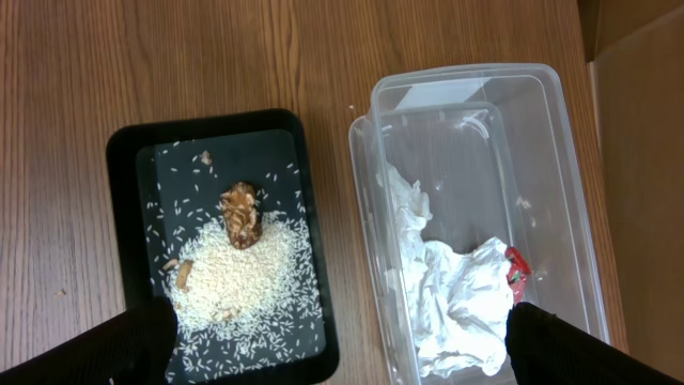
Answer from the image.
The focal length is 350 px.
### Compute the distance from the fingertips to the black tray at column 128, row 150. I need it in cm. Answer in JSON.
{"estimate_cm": 34.3}

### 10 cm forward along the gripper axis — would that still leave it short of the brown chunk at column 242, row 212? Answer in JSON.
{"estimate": true}

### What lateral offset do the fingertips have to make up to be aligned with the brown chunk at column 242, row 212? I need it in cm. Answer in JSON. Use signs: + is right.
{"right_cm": -10.4}

